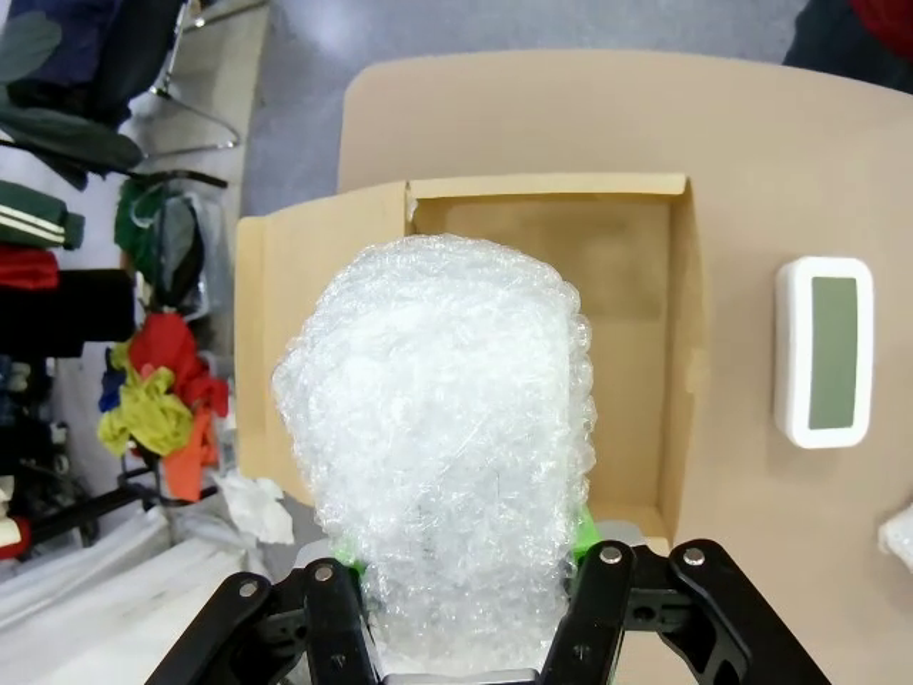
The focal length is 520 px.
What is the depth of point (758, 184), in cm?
34.9
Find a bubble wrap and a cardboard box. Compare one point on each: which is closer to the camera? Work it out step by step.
Bubble wrap: at (432, 384), depth ~ 9.6 cm
Cardboard box: at (616, 231), depth ~ 38.0 cm
Depths: 9.6 < 38.0
Answer: bubble wrap
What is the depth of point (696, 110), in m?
0.36
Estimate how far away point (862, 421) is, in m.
0.30
